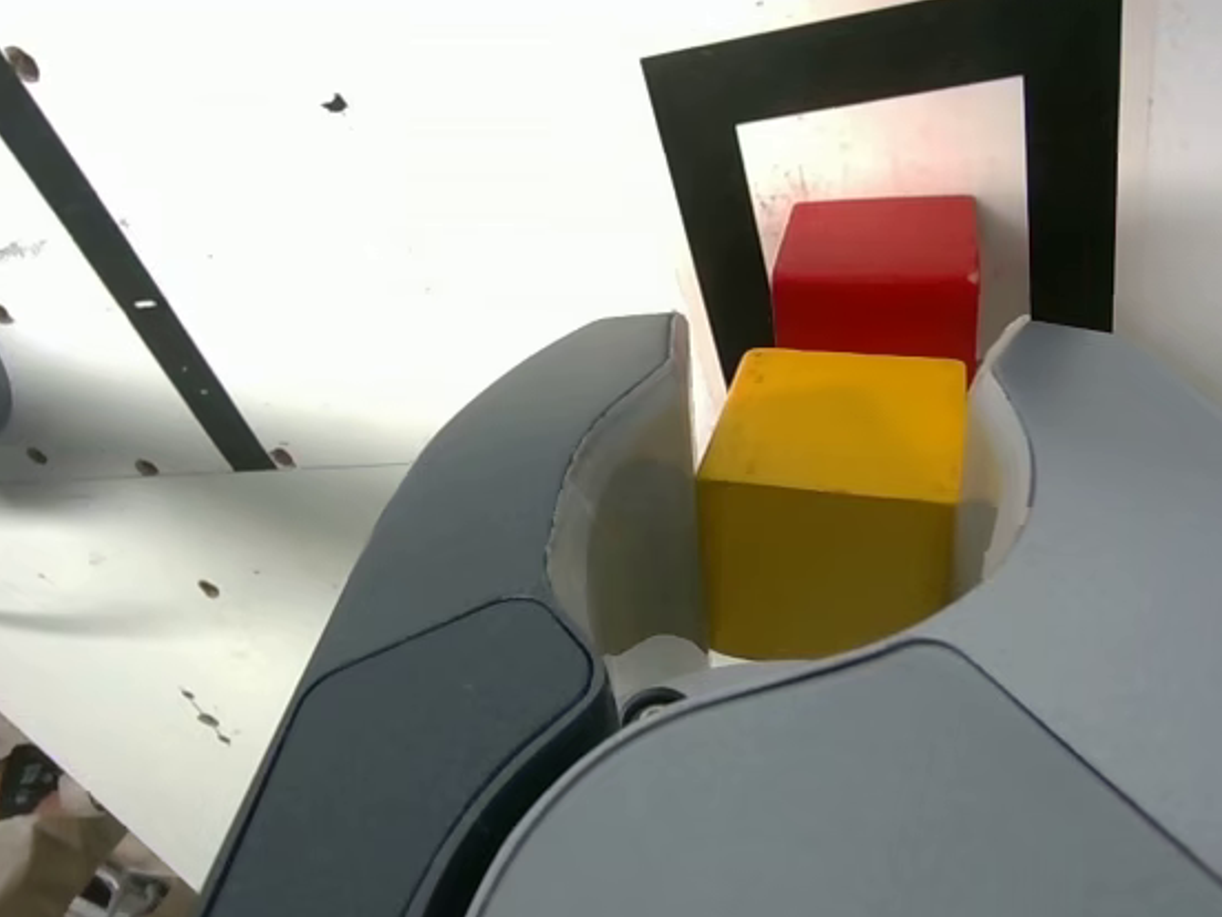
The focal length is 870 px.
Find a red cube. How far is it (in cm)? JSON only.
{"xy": [877, 273], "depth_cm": 16.9}
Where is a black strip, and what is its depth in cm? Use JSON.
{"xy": [209, 406], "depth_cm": 29.2}
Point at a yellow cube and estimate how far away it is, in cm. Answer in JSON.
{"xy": [784, 557], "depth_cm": 11.8}
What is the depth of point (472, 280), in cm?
23.7
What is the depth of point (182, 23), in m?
0.210
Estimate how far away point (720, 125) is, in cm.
19.7
